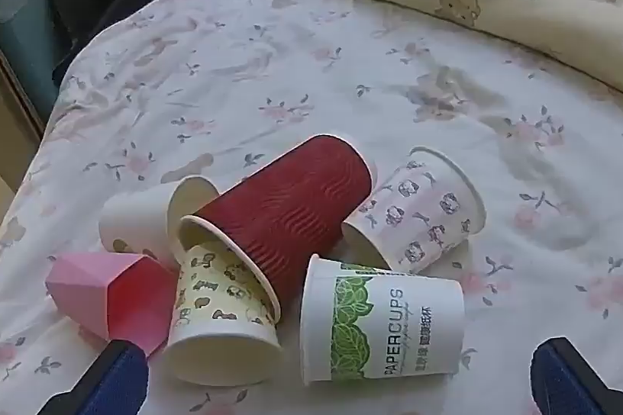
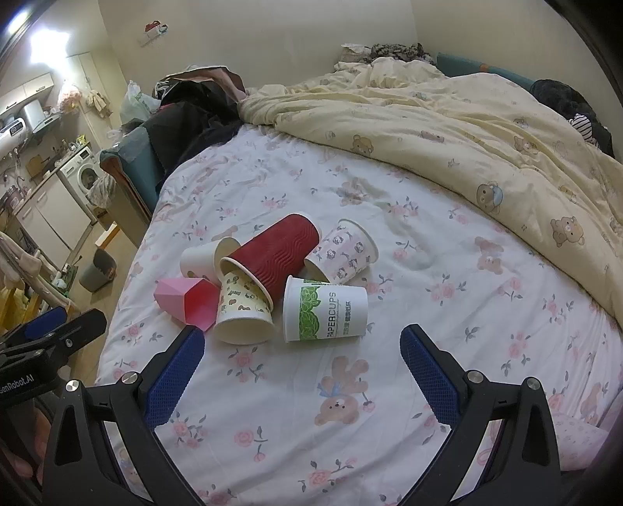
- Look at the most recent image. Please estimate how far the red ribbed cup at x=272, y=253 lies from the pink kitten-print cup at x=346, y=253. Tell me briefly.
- Approximately 86 millimeters.
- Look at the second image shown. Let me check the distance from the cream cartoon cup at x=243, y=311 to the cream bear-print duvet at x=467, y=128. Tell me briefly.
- roughly 592 millimeters
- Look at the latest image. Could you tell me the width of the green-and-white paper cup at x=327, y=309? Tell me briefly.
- Something like 58 millimeters.
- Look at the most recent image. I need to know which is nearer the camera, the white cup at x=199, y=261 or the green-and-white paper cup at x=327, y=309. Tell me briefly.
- The green-and-white paper cup is nearer the lens.
